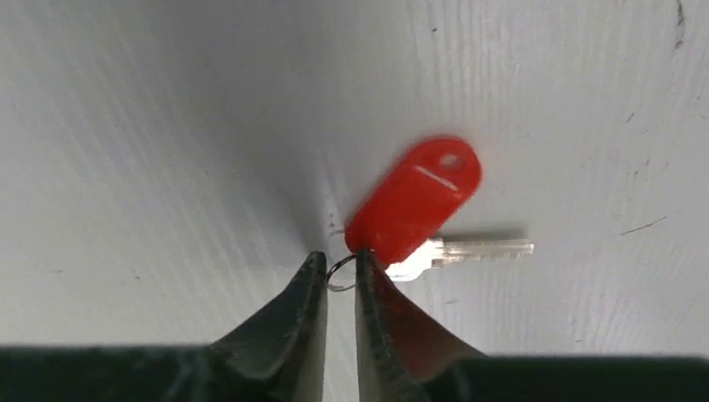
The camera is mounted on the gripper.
Seen from the camera, the red-tagged key at (415, 198) lies at a depth of 13.5 cm.
Looking at point (364, 136) and the metal blade at (477, 249), the camera sits closer to point (364, 136).
The straight-line distance between point (125, 262) and the red-tagged key at (415, 198) is 8.7 cm.
The range from the camera to point (237, 69) is 10.5 cm.
From the camera's viewpoint, the farther of point (625, 236) and point (25, 217) is point (625, 236).
In the real scene, point (625, 236) and the metal blade at (477, 249) are separated by 4.5 cm, point to point.
Point (626, 242) sits 15.3 cm from the camera.
